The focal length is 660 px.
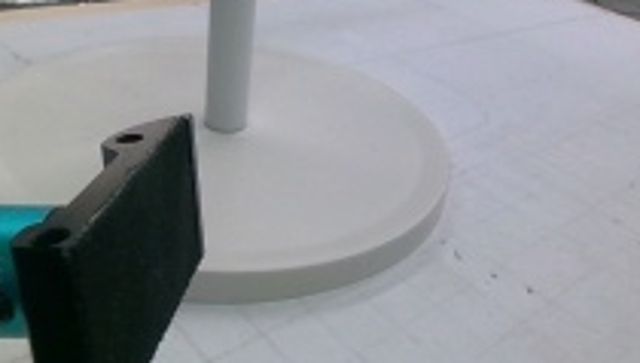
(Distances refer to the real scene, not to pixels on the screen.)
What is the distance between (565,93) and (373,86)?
15.1 centimetres

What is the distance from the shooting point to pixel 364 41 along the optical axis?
18.18 inches

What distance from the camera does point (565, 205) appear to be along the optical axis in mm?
307

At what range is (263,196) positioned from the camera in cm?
26.2

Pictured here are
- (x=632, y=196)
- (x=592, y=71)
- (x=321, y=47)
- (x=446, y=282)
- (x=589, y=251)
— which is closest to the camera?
(x=446, y=282)

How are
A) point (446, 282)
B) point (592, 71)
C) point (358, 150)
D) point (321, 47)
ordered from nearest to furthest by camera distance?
point (446, 282), point (358, 150), point (321, 47), point (592, 71)

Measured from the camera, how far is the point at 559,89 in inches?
17.15

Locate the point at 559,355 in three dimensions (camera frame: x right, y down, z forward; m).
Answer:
(0.081, 0.059, 0.223)

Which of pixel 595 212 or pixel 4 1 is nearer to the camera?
pixel 595 212

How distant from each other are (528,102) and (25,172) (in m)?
0.29

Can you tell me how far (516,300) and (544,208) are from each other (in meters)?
0.07

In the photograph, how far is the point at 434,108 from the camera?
381mm

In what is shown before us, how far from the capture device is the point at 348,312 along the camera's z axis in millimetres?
229

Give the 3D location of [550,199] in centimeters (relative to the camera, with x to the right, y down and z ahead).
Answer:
(11.0, 0.9, 30.8)

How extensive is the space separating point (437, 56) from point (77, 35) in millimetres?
233

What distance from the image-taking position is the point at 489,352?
220 millimetres

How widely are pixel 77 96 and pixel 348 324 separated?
173 millimetres

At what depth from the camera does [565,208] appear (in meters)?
0.30

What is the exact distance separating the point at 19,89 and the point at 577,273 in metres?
0.26

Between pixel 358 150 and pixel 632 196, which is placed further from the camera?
pixel 632 196

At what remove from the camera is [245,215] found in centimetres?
25.0

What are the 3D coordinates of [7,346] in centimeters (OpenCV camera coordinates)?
(-8.8, 4.6, 19.9)

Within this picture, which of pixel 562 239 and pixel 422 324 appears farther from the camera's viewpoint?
pixel 562 239
